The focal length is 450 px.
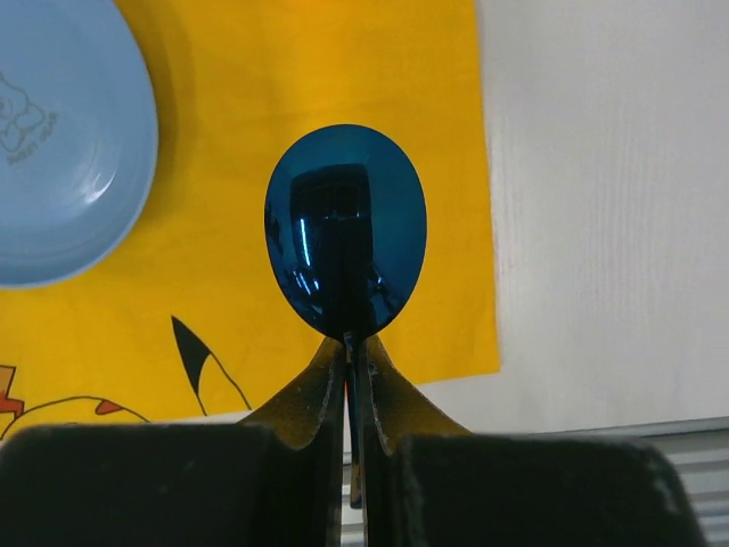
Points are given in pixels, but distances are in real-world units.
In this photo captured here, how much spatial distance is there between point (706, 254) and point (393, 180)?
0.927 ft

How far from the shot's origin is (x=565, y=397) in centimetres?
32.5

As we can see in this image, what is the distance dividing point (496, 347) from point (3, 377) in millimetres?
350

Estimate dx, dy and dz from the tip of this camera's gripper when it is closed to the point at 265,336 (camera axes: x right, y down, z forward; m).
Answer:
(-0.064, 0.021, 0.158)

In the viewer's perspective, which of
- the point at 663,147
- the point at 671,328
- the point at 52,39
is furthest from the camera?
the point at 671,328

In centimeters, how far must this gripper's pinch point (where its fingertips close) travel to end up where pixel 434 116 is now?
16.8

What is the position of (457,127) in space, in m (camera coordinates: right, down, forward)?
(0.055, -0.089, 0.264)

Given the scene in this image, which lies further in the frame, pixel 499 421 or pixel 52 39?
pixel 499 421

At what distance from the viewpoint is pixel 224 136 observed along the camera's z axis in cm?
26.6

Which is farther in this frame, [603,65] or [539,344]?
[539,344]

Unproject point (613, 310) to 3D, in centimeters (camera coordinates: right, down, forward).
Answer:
(17.1, 2.3, 30.4)

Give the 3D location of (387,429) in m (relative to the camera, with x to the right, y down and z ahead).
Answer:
(0.004, 0.025, 0.072)

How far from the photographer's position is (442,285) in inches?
11.63

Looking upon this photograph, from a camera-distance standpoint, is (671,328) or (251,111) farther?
(671,328)

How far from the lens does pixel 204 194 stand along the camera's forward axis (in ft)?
0.906

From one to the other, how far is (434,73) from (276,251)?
188 millimetres

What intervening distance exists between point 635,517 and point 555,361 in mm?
312

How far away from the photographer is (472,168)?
27.2cm

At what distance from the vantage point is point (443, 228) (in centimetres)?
28.3

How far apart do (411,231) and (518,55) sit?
0.195m

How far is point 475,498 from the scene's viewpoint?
31 millimetres

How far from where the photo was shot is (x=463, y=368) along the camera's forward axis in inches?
12.39

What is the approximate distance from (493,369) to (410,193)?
0.232 metres

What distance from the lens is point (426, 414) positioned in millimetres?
81

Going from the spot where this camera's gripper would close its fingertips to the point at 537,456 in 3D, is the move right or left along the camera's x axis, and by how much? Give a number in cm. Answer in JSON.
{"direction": "right", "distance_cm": 1.7}

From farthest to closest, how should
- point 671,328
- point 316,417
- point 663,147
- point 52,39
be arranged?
point 671,328, point 663,147, point 52,39, point 316,417

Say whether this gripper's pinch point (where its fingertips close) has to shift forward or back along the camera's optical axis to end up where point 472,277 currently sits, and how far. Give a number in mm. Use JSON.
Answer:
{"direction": "forward", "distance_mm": 145}
